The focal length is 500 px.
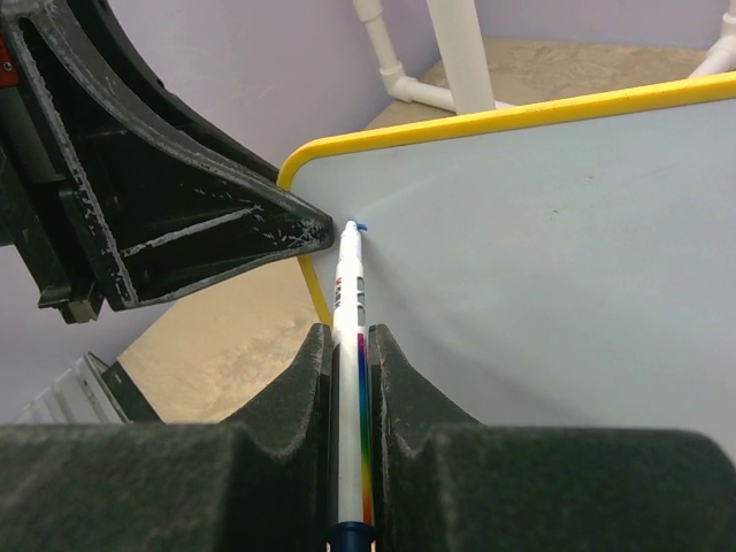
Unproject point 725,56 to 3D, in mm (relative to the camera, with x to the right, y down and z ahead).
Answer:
(372, -228, 525)

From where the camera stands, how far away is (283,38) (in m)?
0.624

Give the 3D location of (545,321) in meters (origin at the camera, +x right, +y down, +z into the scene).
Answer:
(0.068, 0.017, 0.191)

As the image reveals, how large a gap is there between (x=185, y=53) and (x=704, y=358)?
1.866ft

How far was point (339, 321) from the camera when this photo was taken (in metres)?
0.140

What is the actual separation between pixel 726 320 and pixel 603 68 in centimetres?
55.9

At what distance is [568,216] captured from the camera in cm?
16.9

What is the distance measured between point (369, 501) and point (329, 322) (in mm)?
138

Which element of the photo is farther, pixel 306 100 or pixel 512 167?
pixel 306 100

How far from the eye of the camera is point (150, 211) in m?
0.173

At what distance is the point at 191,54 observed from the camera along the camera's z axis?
0.559 meters

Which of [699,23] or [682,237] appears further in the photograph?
[699,23]

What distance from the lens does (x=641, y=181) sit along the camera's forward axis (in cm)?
15.6

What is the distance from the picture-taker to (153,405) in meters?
0.516

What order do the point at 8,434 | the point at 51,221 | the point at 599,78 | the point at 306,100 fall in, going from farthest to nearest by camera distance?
the point at 306,100, the point at 599,78, the point at 51,221, the point at 8,434

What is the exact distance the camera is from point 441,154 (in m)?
0.174
